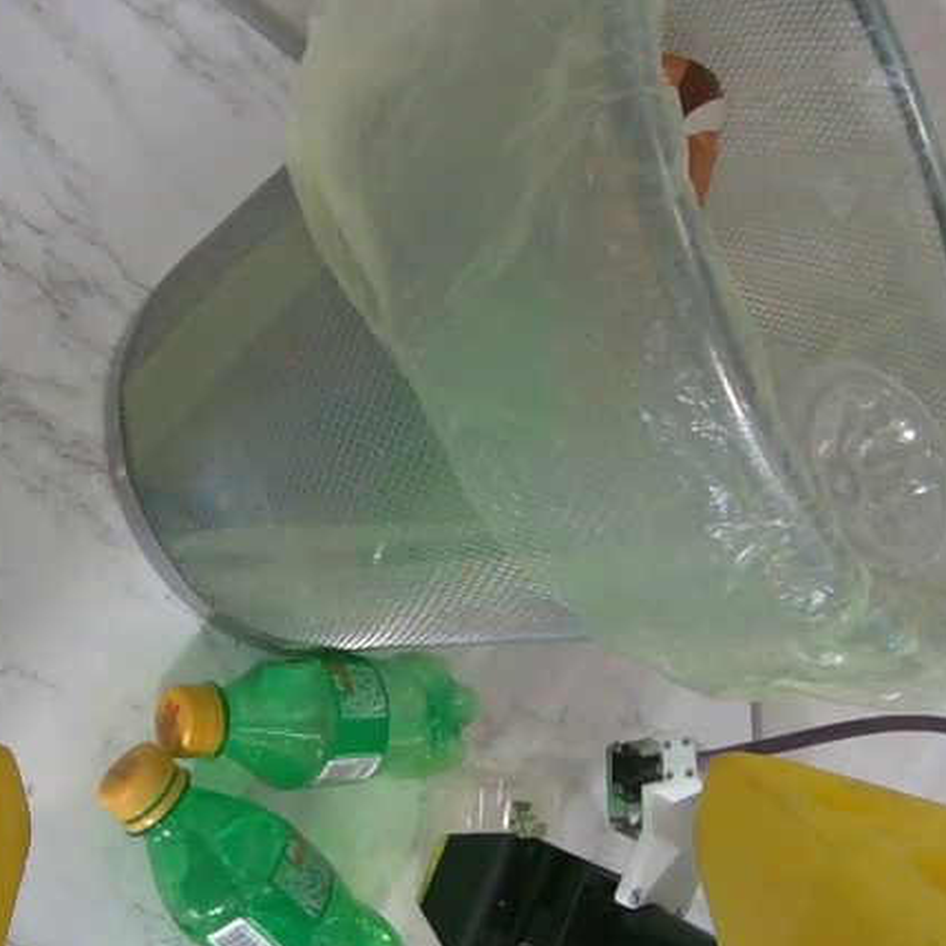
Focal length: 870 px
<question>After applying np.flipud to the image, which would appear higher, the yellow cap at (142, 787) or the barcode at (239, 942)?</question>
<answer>the barcode</answer>
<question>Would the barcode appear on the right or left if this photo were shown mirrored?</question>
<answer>right</answer>
